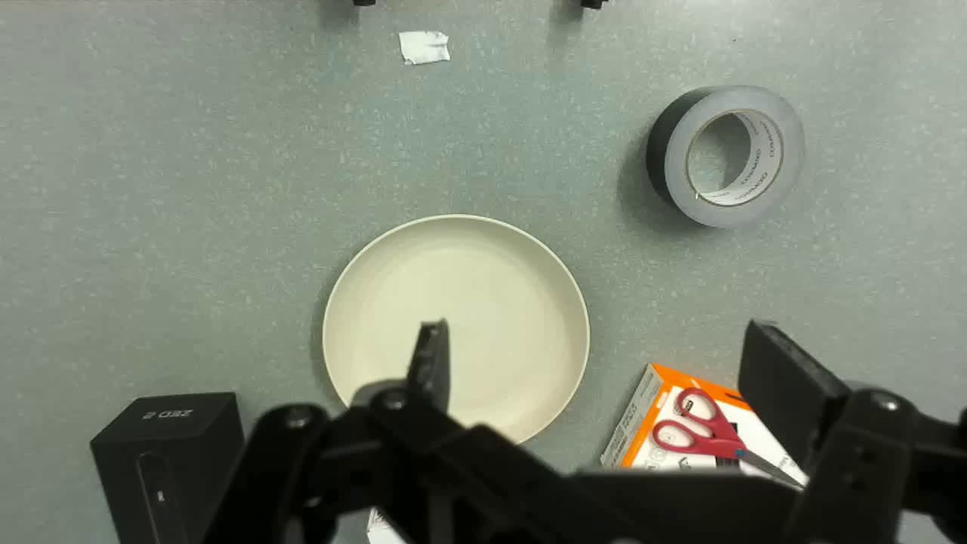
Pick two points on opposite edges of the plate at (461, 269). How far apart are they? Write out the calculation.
Actual span ~ 24.9 cm
Edges: (332, 292), (588, 349)
Apparent span = sqrt((588 - 332)**2 + (349 - 292)**2) = 262 px
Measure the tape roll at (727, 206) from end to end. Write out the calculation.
Actual span ~ 12.0 cm
Edges: (725, 86), (725, 227)
Apparent span = 227 - 86 = 141 px
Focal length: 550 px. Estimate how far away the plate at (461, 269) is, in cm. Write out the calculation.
Distance from the camera = focal length * actual span / apparent span = 550 * 24.9 / 262 = 52.3 cm
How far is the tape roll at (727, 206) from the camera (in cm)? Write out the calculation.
Distance from the camera = focal length * actual span / apparent span = 550 * 12.0 / 141 = 46.8 cm
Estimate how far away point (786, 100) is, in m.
0.494
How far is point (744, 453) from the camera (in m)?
0.525
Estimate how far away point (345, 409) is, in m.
0.587
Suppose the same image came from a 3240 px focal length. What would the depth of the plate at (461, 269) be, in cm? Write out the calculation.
Distance from the camera = focal length * actual span / apparent span = 3240 * 24.9 / 262 = 307.9 cm
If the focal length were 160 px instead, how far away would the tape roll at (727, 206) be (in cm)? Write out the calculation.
Distance from the camera = focal length * actual span / apparent span = 160 * 12.0 / 141 = 13.6 cm
